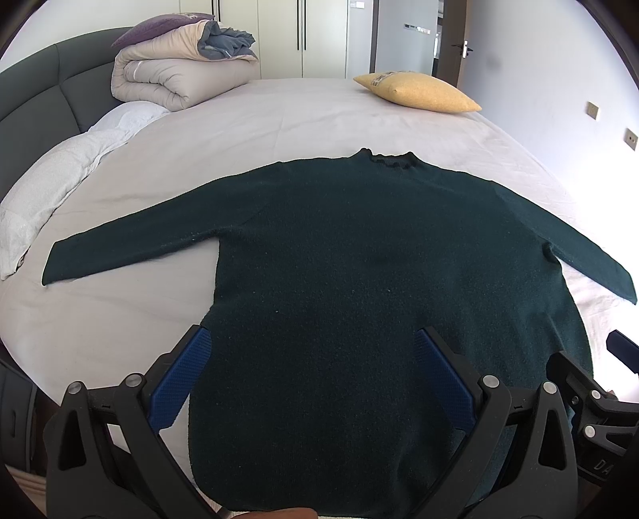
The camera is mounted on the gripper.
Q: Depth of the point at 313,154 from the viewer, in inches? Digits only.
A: 21.8
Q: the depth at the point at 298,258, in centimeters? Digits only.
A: 29.4
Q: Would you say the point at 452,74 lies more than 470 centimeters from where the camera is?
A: nope
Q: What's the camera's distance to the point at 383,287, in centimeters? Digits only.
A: 26.7
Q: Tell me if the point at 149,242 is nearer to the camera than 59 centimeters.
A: yep
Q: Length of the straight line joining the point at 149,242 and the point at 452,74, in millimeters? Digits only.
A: 3302
